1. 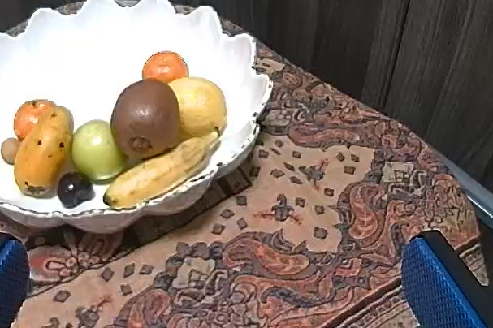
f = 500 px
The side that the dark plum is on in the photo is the left.
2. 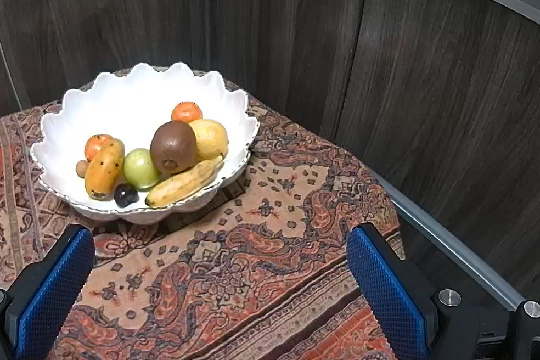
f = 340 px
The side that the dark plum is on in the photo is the left.
